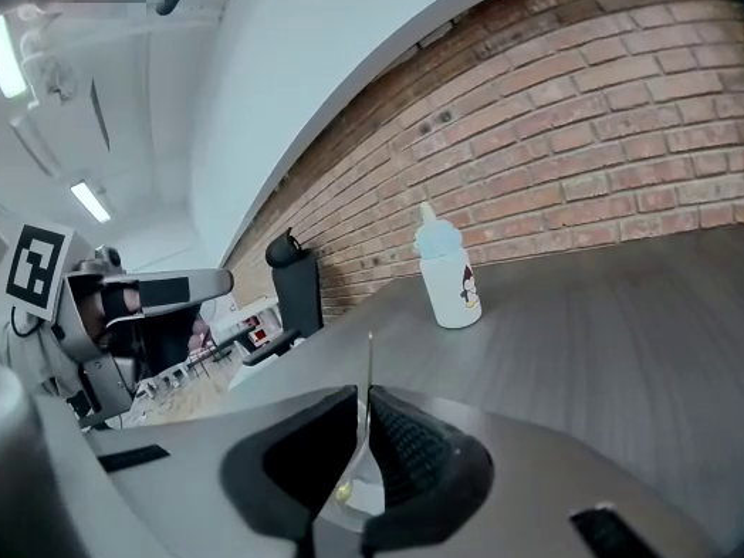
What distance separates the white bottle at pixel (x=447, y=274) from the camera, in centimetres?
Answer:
around 33.2 centimetres
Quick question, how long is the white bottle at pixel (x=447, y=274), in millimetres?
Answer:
around 216 millimetres
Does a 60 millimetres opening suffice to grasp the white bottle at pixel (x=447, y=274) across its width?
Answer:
nope
